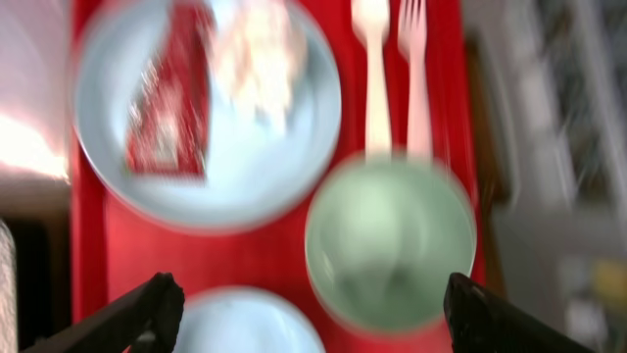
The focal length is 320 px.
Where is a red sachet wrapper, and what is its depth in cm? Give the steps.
Position in the image: (168, 133)
Endpoints: (142, 85), (207, 91)
Size in pixels = √((207 − 142)² + (91 − 85)²) = 65 px
Actual size ≈ 4.6 cm
Distance = focal length × actual size ÷ size in pixels = 320 × 4.6 ÷ 65 = 22.6 cm
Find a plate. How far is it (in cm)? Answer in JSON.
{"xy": [266, 168], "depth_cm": 23.8}
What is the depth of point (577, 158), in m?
0.204
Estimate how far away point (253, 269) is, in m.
0.235
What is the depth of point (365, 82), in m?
0.255
